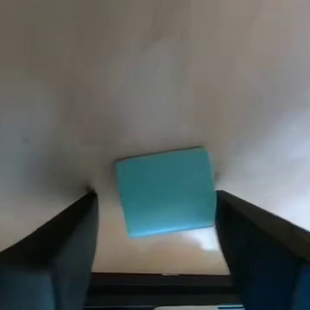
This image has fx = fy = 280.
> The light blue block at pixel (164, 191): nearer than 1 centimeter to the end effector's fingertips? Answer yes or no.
No
